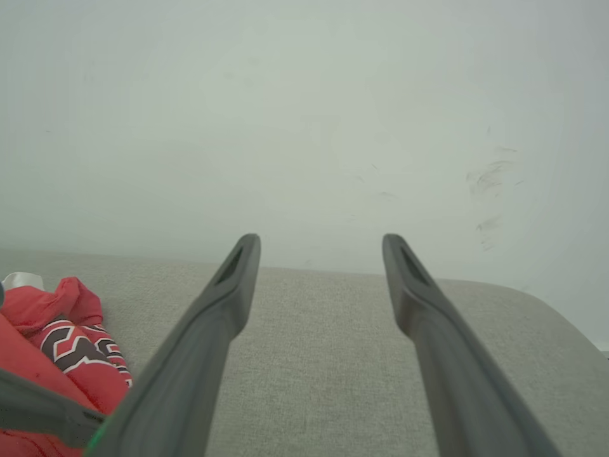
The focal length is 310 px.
The white wall @ (x=320, y=127) — depth (cm)? -> 55.6
The garment @ (x=67, y=331) — depth (cm)? -> 24.7
The spot at pixel (x=471, y=287) — depth (cm)? -> 44.2
The spot at pixel (x=242, y=91) — depth (cm)? -> 54.4
The spot at pixel (x=14, y=89) — depth (cm)? -> 57.6
The spot at pixel (x=89, y=202) — depth (cm)? -> 64.9
Which has more distance from the camera: the spot at pixel (x=363, y=309) or the spot at pixel (x=59, y=84)? -> spot at pixel (x=59, y=84)
